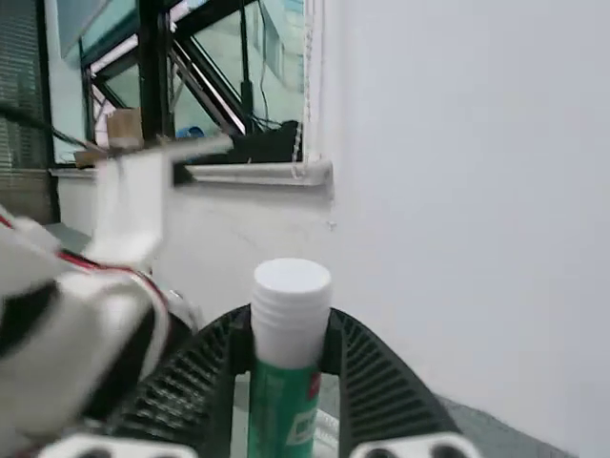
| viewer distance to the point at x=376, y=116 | 55 cm |
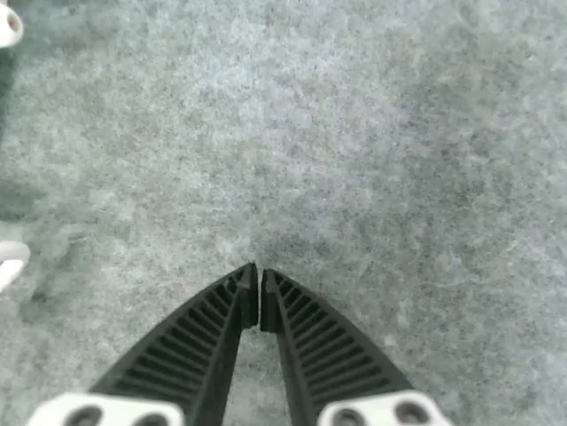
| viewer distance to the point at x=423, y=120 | 16 cm |
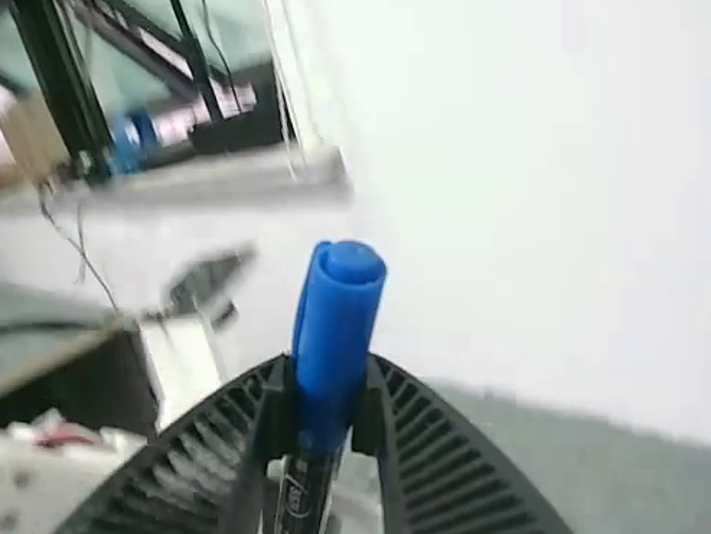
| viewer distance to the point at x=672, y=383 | 56 cm |
